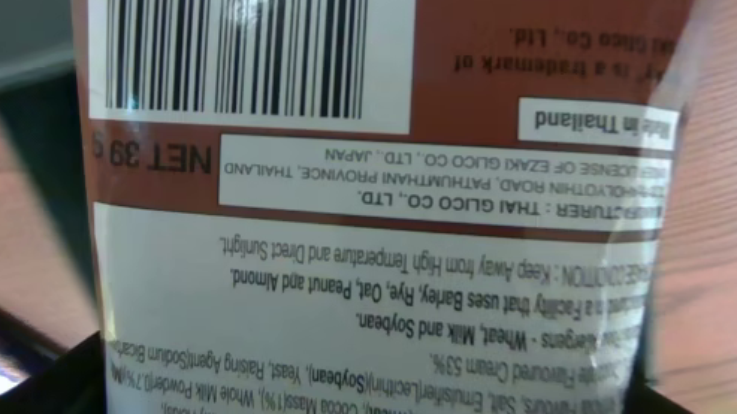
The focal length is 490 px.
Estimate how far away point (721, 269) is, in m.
0.275
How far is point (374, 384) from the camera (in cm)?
5.6
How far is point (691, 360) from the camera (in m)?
0.299
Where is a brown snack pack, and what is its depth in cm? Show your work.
Position in the image: (452, 100)
Endpoints: (84, 144), (676, 144)
Apparent size = 676 − 84 = 592 px
True size ≈ 6.9 cm
Distance = focal length × true size / apparent size = 490 × 6.9 / 592 = 5.7 cm
